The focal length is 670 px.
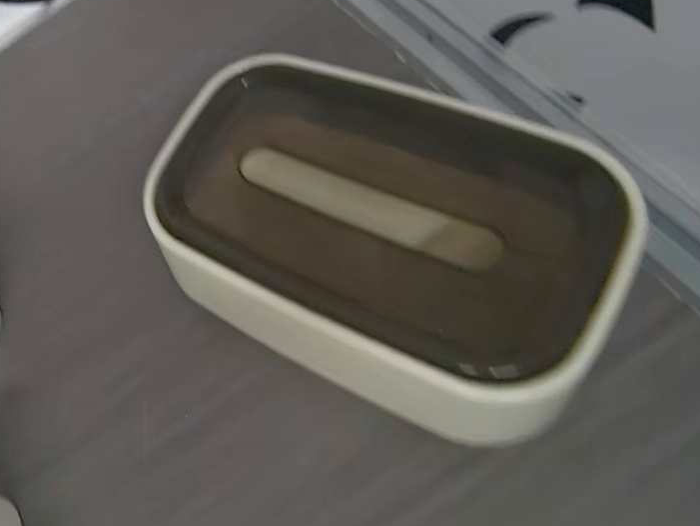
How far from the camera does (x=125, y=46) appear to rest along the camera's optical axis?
1.541 ft

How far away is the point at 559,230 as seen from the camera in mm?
309

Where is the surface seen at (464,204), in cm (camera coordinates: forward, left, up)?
(31.7, -4.2, 2.3)

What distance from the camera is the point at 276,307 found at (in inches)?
11.89

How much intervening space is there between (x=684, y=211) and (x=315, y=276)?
22.0 centimetres

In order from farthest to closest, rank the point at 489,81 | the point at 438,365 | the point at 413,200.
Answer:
the point at 489,81
the point at 413,200
the point at 438,365

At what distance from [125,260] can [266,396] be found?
116mm

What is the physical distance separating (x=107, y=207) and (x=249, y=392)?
14.9 centimetres

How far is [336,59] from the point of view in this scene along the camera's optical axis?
45.1 cm

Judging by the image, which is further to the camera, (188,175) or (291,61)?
(291,61)

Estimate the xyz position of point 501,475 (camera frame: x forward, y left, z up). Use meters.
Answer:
(0.336, -0.058, -0.085)

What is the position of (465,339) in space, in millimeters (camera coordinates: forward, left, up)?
(291, -39, -27)

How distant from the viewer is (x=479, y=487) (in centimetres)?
33.4

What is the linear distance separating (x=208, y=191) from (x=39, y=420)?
0.16 meters

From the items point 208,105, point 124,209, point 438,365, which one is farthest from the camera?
point 124,209

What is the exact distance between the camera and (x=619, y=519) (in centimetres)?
32.9

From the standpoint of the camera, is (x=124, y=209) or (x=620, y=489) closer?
(x=620, y=489)

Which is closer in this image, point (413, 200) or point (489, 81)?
point (413, 200)

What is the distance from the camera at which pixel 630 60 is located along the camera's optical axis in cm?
43.0

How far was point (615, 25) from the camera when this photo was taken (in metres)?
0.42

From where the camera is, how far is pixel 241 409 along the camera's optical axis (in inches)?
13.82

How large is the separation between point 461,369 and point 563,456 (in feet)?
0.27

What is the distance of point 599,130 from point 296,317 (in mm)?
249
